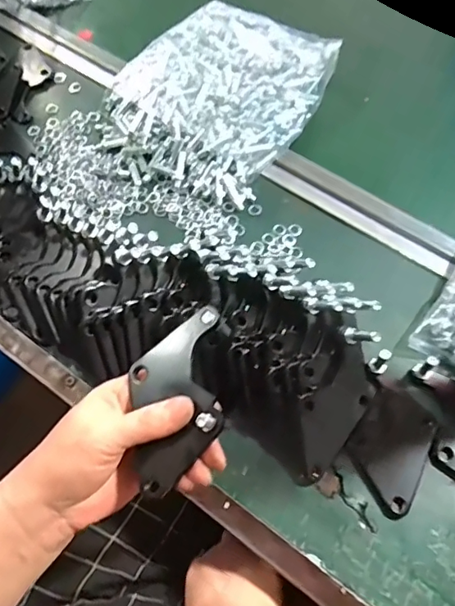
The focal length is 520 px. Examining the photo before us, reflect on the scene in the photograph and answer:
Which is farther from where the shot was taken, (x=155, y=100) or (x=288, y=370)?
(x=155, y=100)

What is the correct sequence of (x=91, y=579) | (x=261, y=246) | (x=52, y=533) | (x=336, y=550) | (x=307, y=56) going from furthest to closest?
(x=307, y=56), (x=261, y=246), (x=91, y=579), (x=336, y=550), (x=52, y=533)

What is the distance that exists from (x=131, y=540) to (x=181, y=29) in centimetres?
53.9

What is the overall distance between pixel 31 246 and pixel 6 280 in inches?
1.48

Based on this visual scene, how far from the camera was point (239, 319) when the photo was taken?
414 millimetres

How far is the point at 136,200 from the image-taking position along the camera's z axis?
0.514 m

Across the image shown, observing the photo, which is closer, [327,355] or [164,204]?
[327,355]

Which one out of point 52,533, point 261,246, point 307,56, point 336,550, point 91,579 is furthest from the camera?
point 307,56

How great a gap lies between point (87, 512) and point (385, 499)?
22.0cm

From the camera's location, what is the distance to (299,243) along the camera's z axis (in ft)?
1.615

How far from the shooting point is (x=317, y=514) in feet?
1.267

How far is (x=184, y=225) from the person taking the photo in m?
0.501

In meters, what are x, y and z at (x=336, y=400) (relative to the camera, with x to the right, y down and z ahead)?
(0.085, 0.076, 0.403)

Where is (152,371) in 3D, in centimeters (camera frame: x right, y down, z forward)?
(-4.8, 4.4, 33.2)

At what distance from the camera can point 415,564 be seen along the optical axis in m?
0.374

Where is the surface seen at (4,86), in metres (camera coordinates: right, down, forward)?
(-0.250, -0.243, 0.578)

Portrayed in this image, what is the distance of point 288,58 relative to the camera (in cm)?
57.1

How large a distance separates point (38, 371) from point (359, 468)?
27.5 centimetres

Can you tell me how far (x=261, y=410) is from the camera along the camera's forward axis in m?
0.407

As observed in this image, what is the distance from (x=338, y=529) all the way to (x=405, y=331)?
0.174 m

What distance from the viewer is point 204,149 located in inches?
20.28

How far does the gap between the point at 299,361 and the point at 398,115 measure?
40.2 cm

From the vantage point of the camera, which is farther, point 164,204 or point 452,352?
point 164,204
